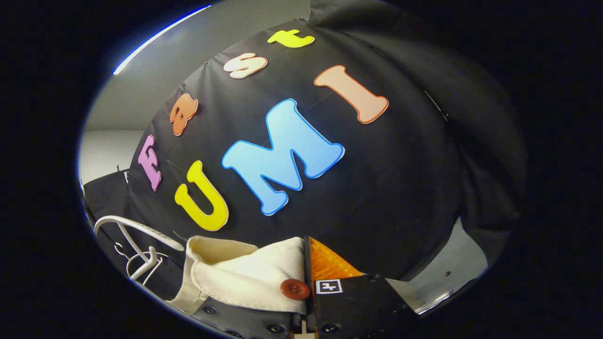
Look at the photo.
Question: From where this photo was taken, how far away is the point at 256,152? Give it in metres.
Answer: 0.476

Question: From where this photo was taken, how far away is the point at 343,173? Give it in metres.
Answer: 0.473

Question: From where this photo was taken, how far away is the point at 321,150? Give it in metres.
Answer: 0.465

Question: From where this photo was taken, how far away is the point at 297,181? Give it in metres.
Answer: 0.472

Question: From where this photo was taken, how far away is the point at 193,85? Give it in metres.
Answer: 0.493

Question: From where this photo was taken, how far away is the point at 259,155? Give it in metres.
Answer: 0.476

